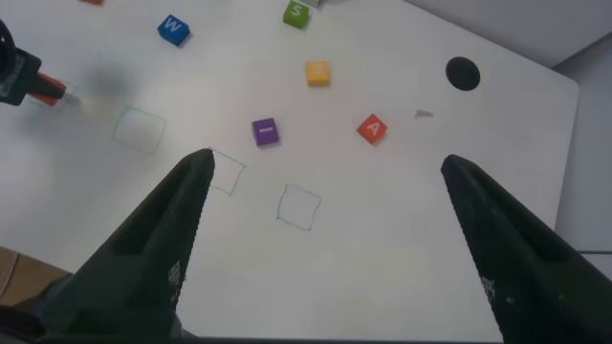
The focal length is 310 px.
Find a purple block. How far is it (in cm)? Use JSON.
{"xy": [264, 127], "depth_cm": 40.7}
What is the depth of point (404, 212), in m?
0.428
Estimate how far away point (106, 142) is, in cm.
39.0
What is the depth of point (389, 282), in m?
0.404
